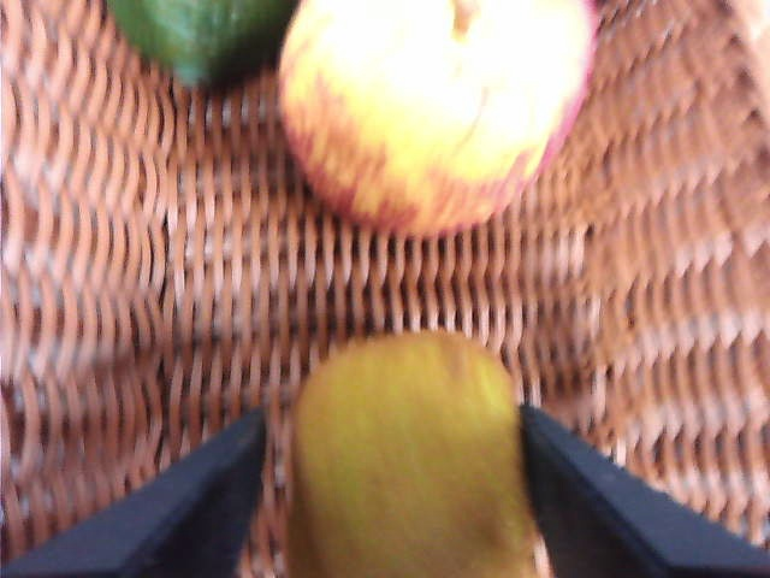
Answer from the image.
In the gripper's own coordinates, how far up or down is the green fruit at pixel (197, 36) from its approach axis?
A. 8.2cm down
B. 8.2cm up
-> B
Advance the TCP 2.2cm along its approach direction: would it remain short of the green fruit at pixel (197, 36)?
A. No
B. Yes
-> B
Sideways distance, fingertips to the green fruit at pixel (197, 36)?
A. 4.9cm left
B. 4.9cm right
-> A
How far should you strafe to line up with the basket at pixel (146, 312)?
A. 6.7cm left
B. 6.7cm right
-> A
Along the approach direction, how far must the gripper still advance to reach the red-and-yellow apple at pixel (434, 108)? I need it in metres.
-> 0.006m
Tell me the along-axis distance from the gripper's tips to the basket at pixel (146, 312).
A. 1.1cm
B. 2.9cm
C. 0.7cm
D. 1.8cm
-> B
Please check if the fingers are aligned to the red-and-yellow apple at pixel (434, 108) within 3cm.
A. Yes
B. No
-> B
